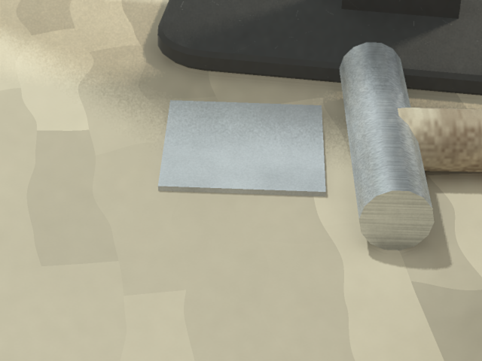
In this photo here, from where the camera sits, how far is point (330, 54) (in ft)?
1.83

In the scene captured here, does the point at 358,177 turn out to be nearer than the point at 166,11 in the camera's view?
Yes

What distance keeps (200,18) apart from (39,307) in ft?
0.67

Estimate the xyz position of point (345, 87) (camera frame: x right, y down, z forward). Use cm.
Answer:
(4.3, -3.8, 52.1)

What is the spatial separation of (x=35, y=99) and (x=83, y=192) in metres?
0.07

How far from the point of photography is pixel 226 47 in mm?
562

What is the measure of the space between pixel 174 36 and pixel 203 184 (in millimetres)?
108

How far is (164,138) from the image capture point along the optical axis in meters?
0.52

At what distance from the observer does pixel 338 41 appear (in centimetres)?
56.9

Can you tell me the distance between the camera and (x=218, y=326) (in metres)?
0.42

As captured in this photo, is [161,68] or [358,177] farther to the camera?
[161,68]

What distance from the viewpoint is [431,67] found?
55.1cm

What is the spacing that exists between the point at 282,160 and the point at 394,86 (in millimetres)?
54

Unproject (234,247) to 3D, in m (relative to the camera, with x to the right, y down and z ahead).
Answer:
(-0.002, 0.024, 0.457)

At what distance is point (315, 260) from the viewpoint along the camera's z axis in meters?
0.45

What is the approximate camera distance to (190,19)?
0.58 m

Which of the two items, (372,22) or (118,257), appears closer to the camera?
(118,257)
